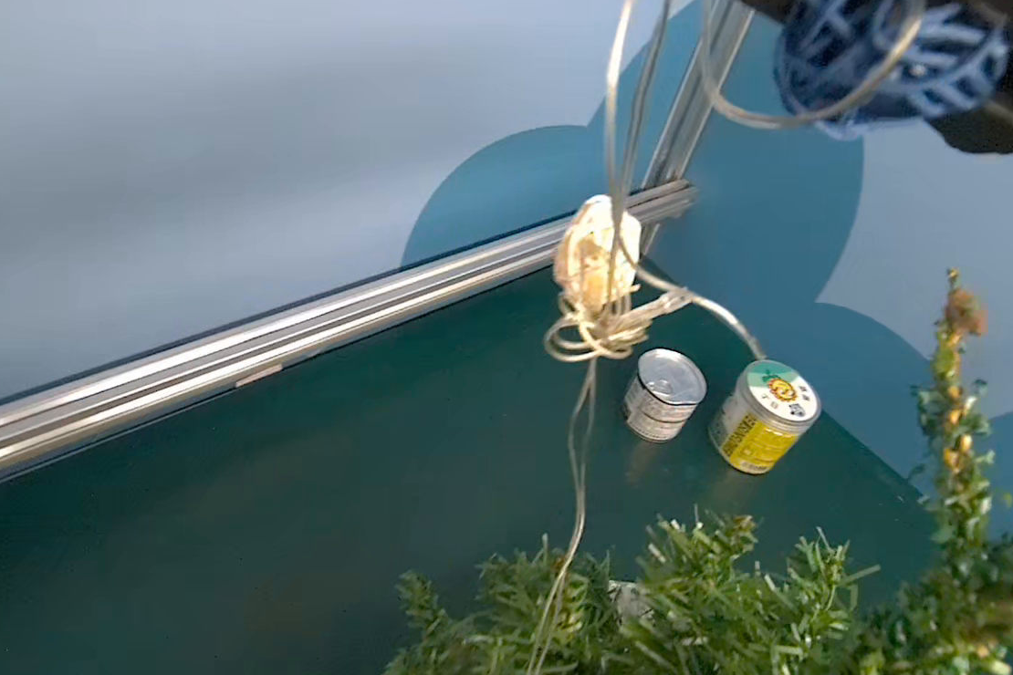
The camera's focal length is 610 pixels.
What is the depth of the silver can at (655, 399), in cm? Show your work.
True size ≈ 9.2 cm
Edge pixels: (634, 431), (685, 357)
Size in the image = √((685 − 634)² + (431 − 357)²) = 90 px
Depth = focal length × true size ÷ size in the image = 610 × 9.2 ÷ 90 = 62.4 cm
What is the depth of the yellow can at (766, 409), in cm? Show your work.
True size ≈ 11.0 cm
Edge pixels: (723, 456), (798, 375)
Size in the image = √((798 − 723)² + (456 − 375)²) = 110 px
Depth = focal length × true size ÷ size in the image = 610 × 11.0 ÷ 110 = 61.0 cm
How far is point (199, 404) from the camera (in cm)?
56.2
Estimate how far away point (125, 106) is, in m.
0.390
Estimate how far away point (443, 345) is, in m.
0.672
